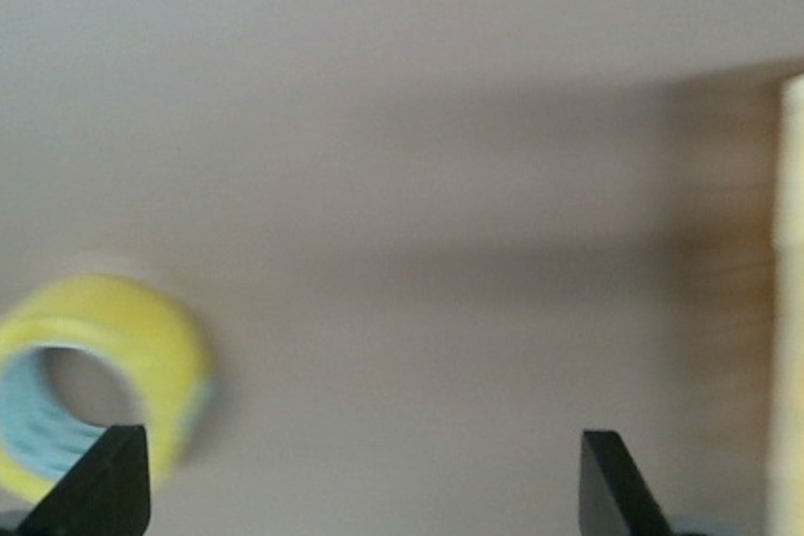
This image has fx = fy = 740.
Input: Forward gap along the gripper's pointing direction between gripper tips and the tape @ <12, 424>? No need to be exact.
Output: 19 centimeters
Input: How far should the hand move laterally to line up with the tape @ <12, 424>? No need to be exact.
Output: 19 centimeters left
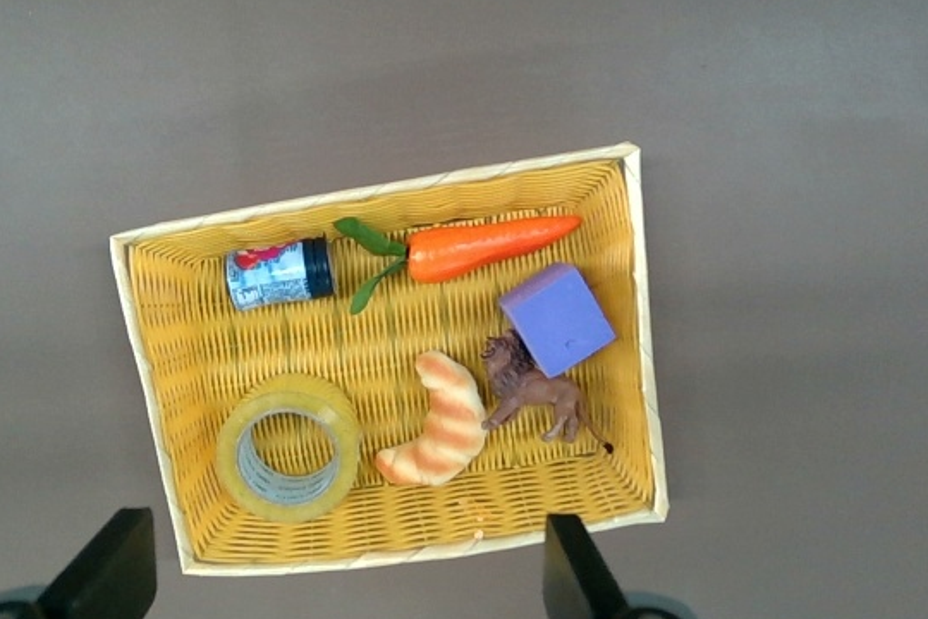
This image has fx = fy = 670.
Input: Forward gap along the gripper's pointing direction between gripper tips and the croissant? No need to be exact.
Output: 36 centimeters
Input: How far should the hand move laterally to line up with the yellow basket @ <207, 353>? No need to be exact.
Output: 15 centimeters left
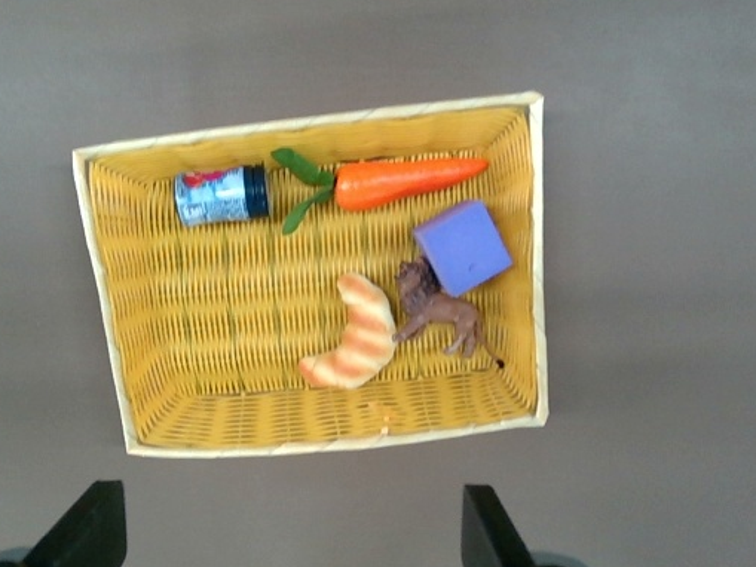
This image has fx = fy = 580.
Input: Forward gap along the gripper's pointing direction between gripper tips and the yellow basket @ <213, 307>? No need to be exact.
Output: 40 centimeters
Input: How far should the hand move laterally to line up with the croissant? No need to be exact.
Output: 4 centimeters right
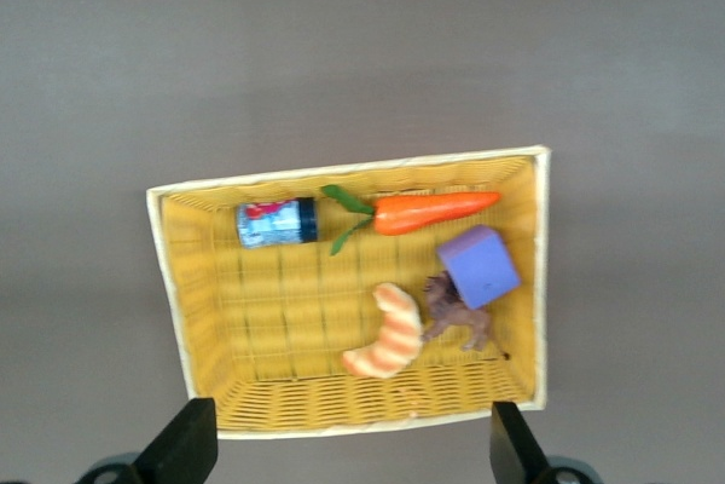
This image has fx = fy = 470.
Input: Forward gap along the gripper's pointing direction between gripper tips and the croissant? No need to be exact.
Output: 35 centimeters
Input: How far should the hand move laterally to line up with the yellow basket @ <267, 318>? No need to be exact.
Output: 13 centimeters left
